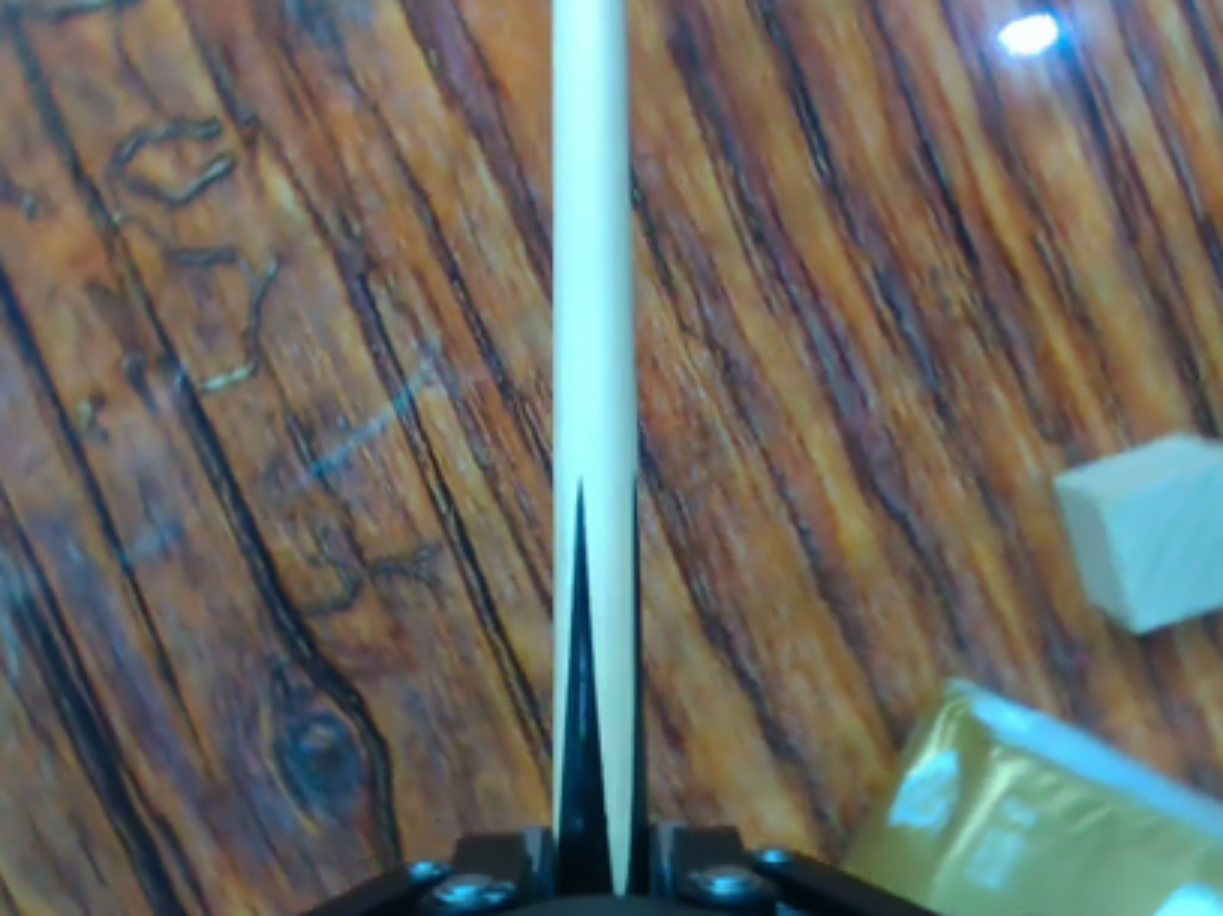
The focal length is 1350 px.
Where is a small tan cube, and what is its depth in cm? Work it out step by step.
Position in the image: (1170, 533)
Opposite edges: (1138, 447), (1191, 617)
Span in pixels = sqrt((1191 - 1138)**2 + (617 - 447)**2) = 178 px
True span ~ 3.9 cm
Depth = focal length * true span / span in pixels = 1350 * 3.9 / 178 = 29.6 cm
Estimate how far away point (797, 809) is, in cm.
32.1
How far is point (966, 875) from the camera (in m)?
0.269
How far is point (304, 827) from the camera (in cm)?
32.0
